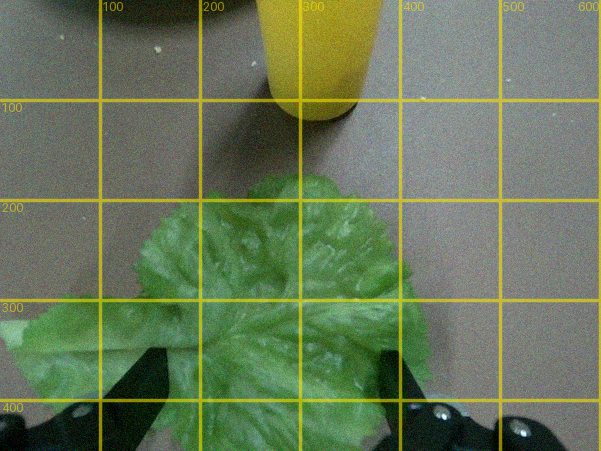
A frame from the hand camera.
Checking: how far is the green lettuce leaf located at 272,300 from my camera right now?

13.9 centimetres

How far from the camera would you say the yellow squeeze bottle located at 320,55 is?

13.7 centimetres

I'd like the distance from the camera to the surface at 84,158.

17.3 centimetres

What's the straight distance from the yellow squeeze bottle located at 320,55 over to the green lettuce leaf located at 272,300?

9.4 centimetres

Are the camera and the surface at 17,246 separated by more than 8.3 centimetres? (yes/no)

yes

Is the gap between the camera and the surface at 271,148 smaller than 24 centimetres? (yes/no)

yes

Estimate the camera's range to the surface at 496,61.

18.8 centimetres

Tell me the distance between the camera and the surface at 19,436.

9.7 centimetres

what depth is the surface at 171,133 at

17.6 centimetres

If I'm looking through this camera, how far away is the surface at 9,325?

14.4 centimetres

